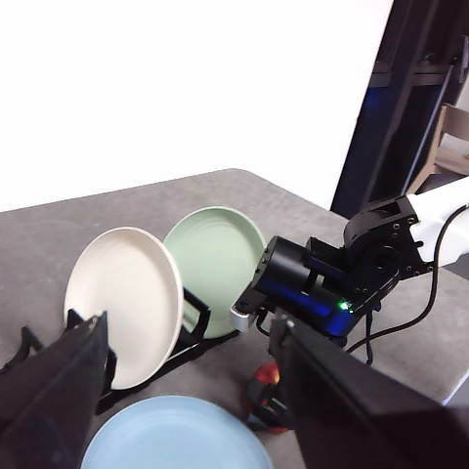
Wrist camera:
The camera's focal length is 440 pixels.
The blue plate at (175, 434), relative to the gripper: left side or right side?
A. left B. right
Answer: A. left
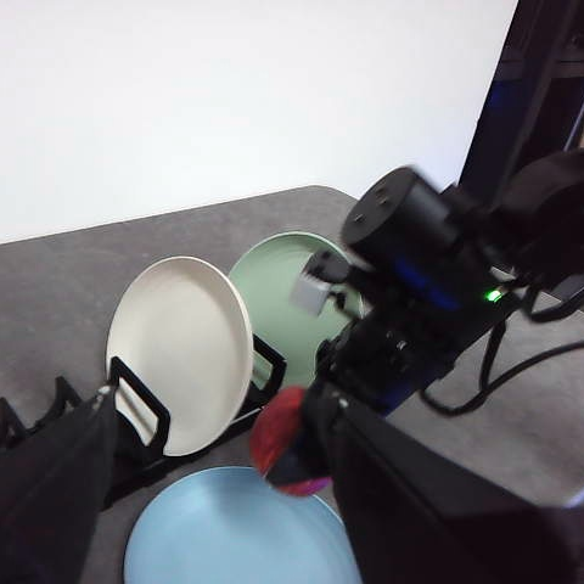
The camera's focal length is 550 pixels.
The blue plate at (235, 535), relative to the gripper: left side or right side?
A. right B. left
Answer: A. right
